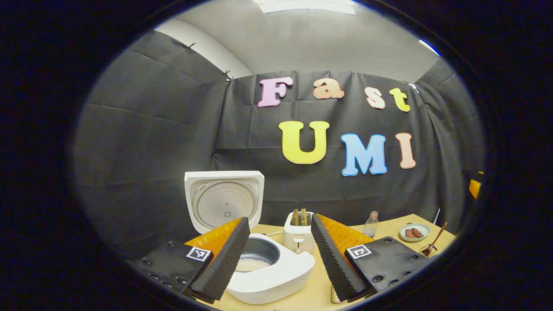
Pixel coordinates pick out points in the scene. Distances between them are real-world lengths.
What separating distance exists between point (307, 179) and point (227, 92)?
44.90 inches

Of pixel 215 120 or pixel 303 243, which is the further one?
pixel 215 120

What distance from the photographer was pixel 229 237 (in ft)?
0.31

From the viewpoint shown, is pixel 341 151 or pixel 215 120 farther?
pixel 215 120

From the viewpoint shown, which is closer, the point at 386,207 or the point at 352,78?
the point at 386,207

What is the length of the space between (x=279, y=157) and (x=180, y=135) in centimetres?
69.3

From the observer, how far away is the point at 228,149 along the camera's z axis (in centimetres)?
102.5

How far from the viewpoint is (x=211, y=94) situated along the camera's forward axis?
3.241ft

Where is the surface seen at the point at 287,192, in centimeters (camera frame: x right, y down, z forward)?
(6.6, 26.8, 87.9)

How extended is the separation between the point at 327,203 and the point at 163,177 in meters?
1.04

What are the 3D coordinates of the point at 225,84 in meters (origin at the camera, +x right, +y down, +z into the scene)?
(-0.529, -0.842, 1.145)

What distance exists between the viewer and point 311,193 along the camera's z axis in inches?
33.14

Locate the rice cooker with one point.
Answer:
[268,270]

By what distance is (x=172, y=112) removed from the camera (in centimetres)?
64.5

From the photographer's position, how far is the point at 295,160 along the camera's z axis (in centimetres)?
88.8

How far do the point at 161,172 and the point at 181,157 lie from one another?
0.636ft

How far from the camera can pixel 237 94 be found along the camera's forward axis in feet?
3.67

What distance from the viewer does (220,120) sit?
1116 millimetres
